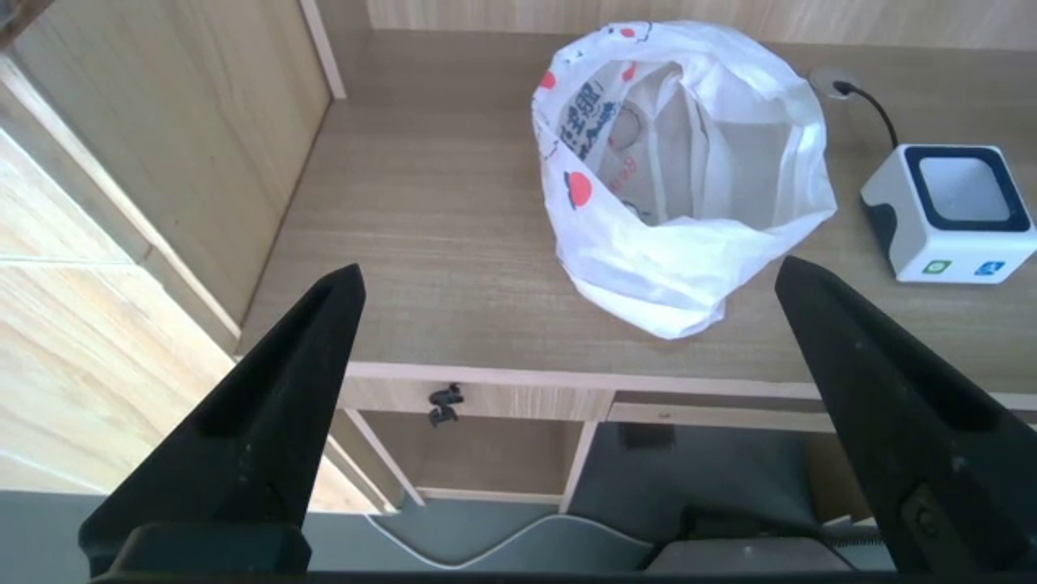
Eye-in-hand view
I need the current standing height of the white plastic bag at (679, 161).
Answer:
Its top is 103 millimeters up.
